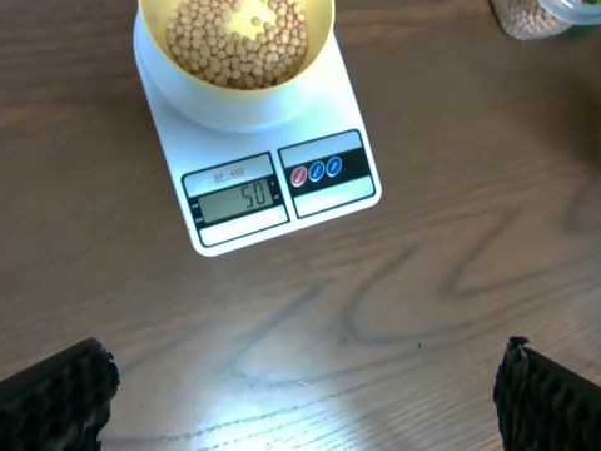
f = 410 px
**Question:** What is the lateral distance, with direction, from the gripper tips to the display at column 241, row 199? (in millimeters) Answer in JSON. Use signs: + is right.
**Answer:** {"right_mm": -51}

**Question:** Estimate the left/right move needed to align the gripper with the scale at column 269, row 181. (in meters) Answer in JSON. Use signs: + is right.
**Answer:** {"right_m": -0.030}

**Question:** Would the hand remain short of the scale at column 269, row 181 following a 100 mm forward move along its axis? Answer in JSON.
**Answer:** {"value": true}

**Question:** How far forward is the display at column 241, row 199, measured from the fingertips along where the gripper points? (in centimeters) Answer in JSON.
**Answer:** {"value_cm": 20.8}

